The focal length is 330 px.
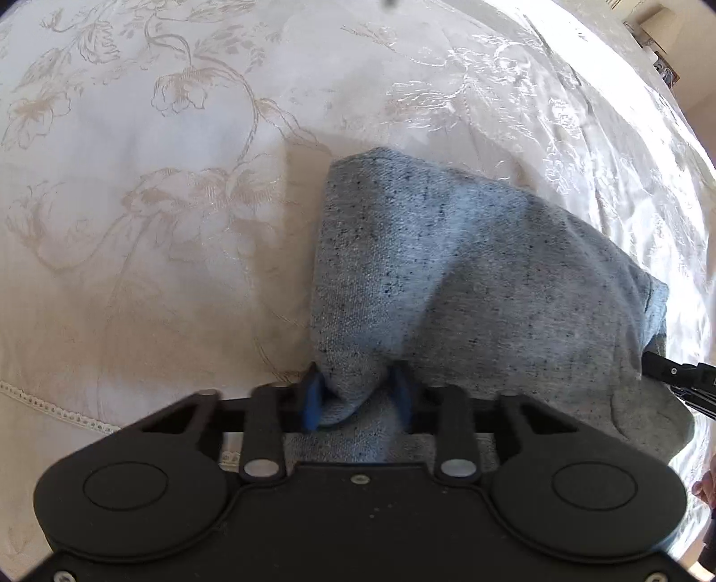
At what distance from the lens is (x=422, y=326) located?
136mm

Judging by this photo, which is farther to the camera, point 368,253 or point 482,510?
point 368,253

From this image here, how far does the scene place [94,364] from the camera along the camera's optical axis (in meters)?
0.110

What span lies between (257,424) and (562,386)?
135 mm

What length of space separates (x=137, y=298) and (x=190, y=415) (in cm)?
7.2

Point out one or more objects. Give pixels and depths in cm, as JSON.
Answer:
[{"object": "grey-blue speckled pants", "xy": [483, 277], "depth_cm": 13.5}]

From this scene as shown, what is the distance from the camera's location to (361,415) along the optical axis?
129mm

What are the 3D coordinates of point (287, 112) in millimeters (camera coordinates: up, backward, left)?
(102, -165, 42)

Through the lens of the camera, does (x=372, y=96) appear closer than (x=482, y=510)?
No

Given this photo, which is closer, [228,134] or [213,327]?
[213,327]

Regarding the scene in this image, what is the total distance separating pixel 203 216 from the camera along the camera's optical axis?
13.6 cm

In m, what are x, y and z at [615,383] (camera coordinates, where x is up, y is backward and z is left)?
(-0.048, -0.133, -0.136)

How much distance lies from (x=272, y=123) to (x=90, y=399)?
0.167 metres

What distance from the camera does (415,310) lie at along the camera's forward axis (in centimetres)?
13.3

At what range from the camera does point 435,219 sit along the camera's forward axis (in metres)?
0.134

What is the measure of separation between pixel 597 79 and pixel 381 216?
0.573m

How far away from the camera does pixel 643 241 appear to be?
0.257 meters

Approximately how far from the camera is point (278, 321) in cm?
13.8
